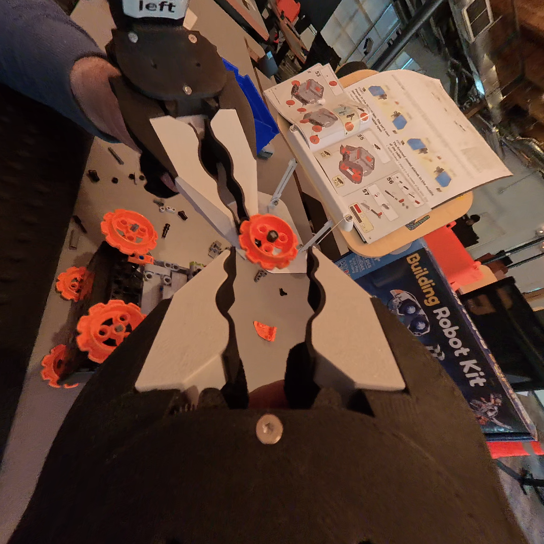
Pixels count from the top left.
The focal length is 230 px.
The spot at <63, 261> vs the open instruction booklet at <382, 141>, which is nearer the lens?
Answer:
the spot at <63, 261>
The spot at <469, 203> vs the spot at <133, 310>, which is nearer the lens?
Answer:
the spot at <133, 310>
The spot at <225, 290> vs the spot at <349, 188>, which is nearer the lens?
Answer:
the spot at <225, 290>
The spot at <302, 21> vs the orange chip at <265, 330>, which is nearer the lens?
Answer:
the orange chip at <265, 330>
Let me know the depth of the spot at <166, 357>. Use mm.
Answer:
68 mm
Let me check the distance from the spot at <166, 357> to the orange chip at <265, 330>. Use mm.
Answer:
316 mm
